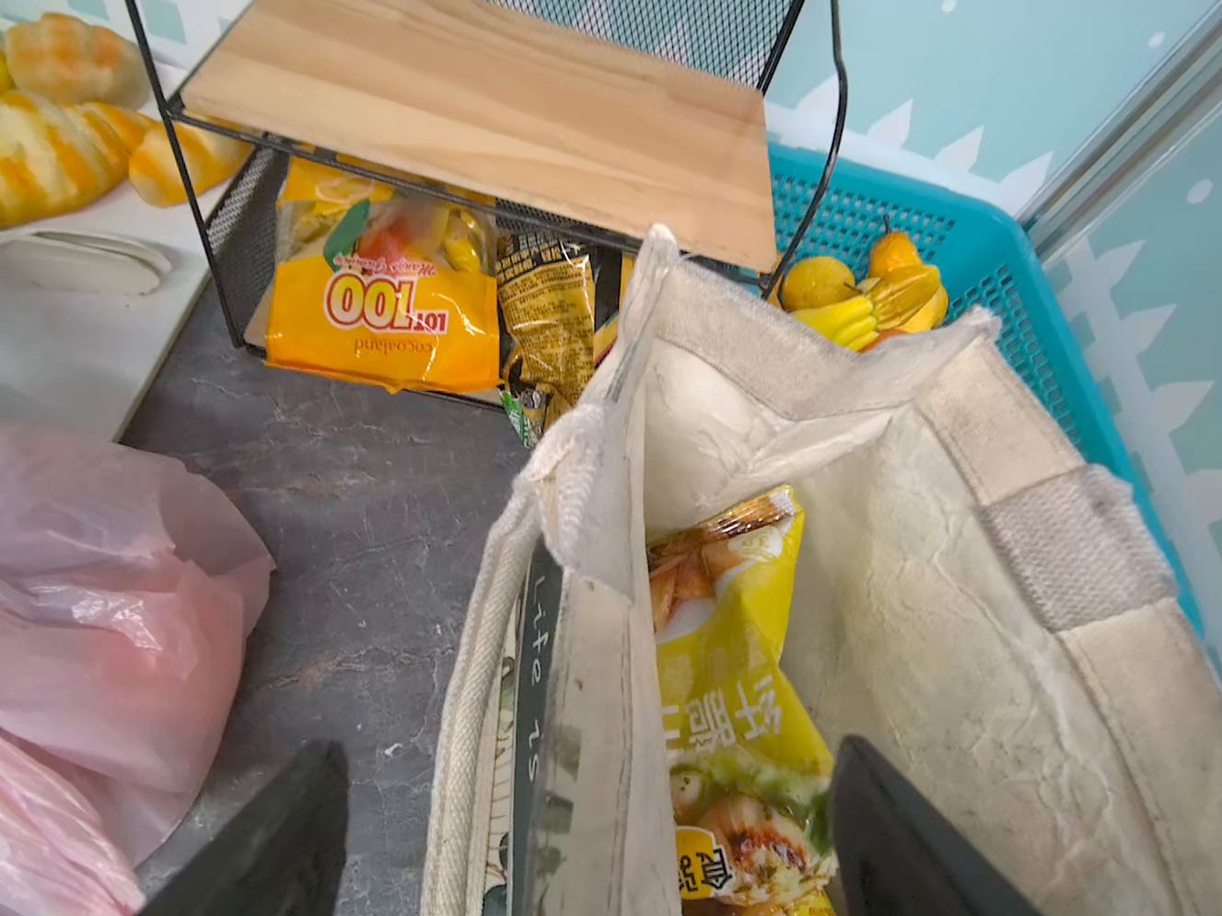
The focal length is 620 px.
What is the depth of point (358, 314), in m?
0.345
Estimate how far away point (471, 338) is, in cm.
35.9
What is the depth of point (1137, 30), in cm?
40.8
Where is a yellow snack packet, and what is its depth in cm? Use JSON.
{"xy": [748, 756], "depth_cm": 19.4}
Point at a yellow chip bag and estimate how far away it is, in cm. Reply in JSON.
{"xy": [386, 310], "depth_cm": 35.4}
